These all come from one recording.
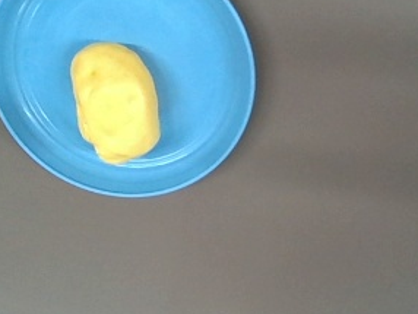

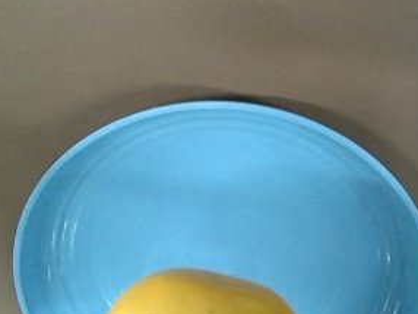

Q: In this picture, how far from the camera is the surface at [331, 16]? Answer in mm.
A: 229 mm
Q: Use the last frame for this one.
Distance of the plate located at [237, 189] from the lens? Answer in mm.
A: 259 mm
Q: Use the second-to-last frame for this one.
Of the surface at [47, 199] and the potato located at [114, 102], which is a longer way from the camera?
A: the surface at [47, 199]
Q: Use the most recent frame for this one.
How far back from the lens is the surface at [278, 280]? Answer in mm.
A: 278 mm
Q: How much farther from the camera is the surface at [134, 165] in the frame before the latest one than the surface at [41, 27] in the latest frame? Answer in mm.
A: 222 mm
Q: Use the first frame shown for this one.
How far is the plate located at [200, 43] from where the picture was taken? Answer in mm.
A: 424 mm
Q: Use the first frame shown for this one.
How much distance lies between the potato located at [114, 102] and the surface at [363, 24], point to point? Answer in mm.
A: 191 mm
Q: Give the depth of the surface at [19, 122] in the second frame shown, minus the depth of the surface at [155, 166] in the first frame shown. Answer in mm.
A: -200 mm
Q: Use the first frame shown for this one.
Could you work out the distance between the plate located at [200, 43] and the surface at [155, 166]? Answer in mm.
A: 108 mm
